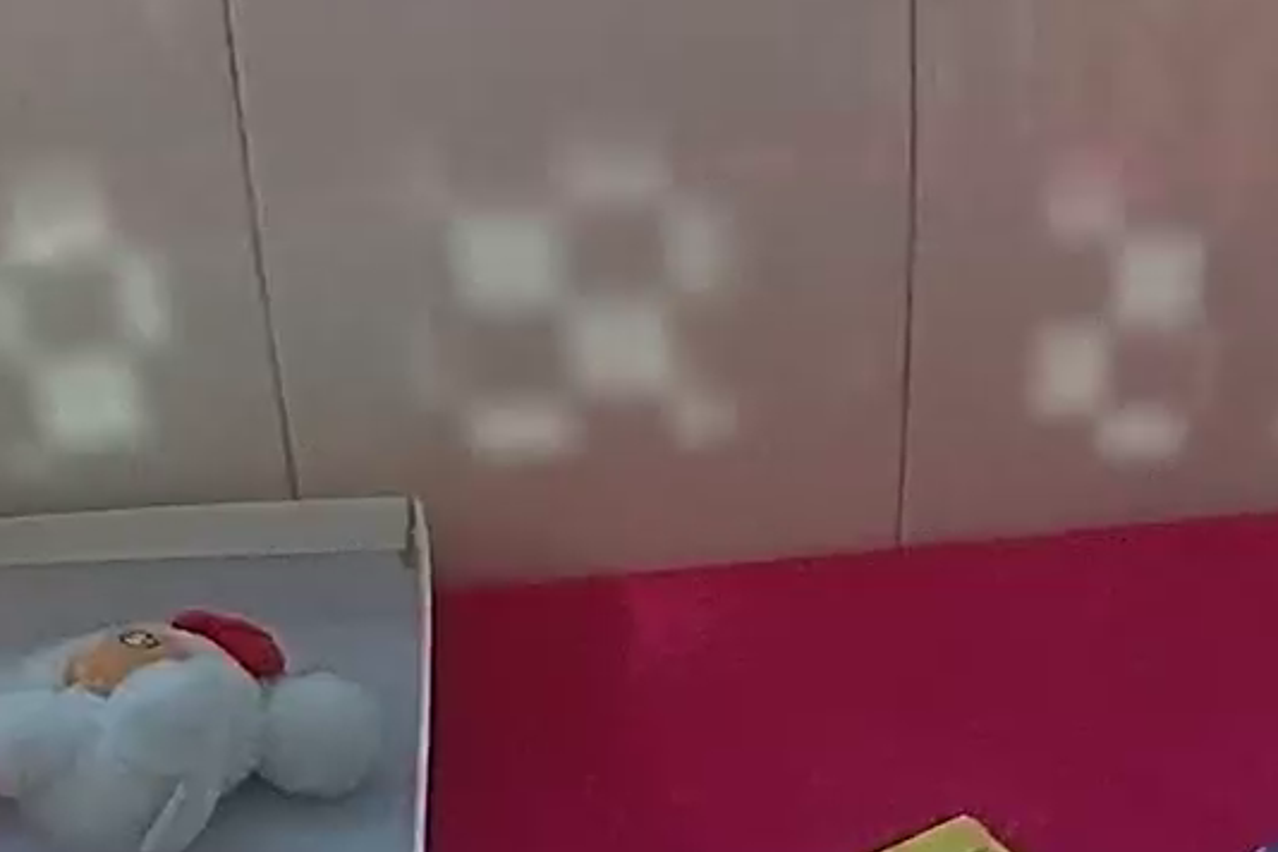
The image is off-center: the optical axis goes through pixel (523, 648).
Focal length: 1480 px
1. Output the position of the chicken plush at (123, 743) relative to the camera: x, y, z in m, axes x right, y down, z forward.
-0.089, 0.031, 0.329
